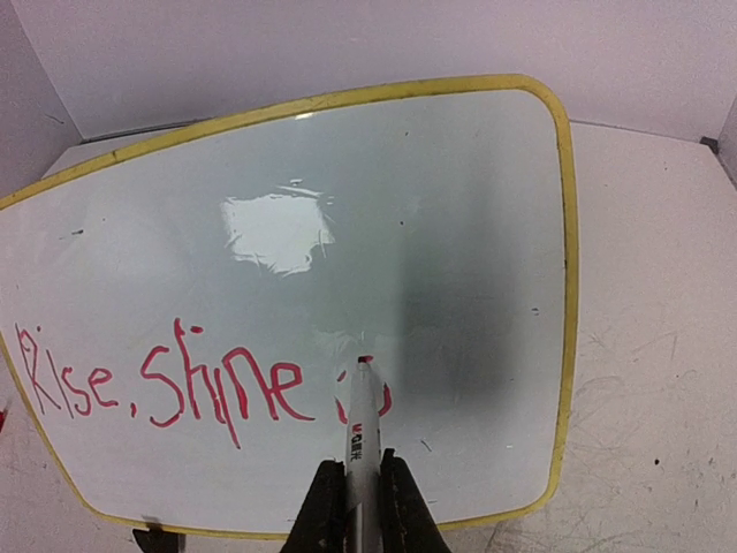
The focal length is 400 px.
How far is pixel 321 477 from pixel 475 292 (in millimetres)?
90

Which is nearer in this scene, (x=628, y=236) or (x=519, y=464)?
(x=519, y=464)

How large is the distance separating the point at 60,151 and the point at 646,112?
1045mm

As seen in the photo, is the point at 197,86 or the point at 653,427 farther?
the point at 197,86

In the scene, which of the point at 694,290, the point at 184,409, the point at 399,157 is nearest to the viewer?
the point at 399,157

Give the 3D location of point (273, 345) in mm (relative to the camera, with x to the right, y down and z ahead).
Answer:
(-34, 26, 152)

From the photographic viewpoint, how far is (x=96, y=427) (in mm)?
173

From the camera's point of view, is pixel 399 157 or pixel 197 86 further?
pixel 197 86

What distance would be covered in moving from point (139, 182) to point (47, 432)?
174 mm

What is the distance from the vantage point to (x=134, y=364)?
159 millimetres

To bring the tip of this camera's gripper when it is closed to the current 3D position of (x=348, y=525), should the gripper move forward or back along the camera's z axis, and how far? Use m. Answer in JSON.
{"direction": "back", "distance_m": 0.023}

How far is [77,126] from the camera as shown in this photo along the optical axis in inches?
26.25

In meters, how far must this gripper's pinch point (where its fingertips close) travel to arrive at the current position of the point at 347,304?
0.067

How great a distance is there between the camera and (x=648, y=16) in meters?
0.310

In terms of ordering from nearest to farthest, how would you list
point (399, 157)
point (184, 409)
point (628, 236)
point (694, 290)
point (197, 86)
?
point (399, 157) → point (184, 409) → point (694, 290) → point (628, 236) → point (197, 86)

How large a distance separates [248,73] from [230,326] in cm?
50.4

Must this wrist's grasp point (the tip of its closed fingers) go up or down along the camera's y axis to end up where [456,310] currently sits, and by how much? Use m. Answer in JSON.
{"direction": "up", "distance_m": 0.040}

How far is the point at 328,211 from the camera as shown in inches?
5.38

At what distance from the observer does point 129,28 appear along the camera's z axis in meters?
0.469

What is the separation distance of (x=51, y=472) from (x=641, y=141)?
28.59 inches

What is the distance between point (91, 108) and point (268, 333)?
774 millimetres

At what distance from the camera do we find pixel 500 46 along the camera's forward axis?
1.352 feet

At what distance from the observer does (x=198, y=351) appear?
155 millimetres

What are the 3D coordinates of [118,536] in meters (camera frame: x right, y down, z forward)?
(-0.176, 0.188, 0.212)

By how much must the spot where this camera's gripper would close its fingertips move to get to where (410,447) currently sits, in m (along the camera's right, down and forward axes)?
(0.020, 0.023, 0.070)

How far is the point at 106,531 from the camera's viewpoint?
213mm

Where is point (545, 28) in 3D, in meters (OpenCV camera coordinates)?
(0.222, -0.300, 0.374)
